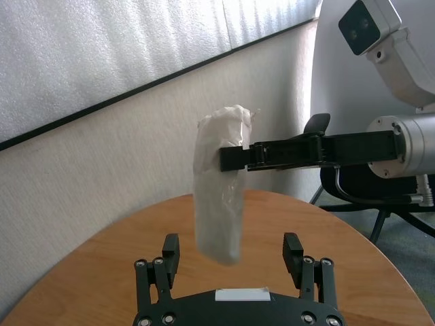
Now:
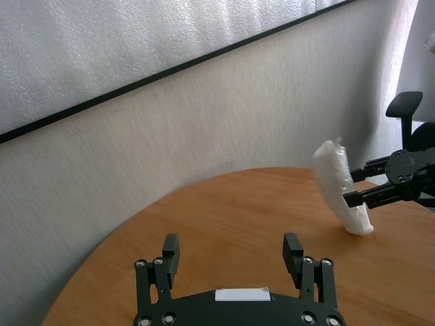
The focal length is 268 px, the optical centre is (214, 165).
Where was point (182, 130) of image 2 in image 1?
[112, 164]
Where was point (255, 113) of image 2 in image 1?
[185, 141]
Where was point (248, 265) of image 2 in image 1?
[183, 288]
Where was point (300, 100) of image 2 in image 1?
hidden
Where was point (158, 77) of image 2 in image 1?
[81, 114]
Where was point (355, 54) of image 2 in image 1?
[271, 84]
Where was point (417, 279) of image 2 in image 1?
hidden
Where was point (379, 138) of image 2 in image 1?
hidden
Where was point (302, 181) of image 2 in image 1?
hidden
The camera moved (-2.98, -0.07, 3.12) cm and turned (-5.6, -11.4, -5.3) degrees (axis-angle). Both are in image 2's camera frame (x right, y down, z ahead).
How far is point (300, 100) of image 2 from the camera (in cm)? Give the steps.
Same point in image 1: hidden, so can't triangulate
Depth by eye: about 80.5 cm
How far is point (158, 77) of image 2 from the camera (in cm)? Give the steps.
Same point in image 1: (81, 114)
Lens distortion: small
Without the rotation = (81, 114) rotated by (5.6, 11.4, 5.3) degrees = (146, 82)
Disparity in x = 146 - 158 = -12 px
Pixels from centre = 146 - 214 = -68 px
Depth = (focal length * move right - pixels from centre * move ahead) / disparity = (268 * (-2.98) - (-68) * 3.12) / (-12) = (-798.64 - (-212.16)) / (-12) = -586.48 / (-12) = 48.9 cm
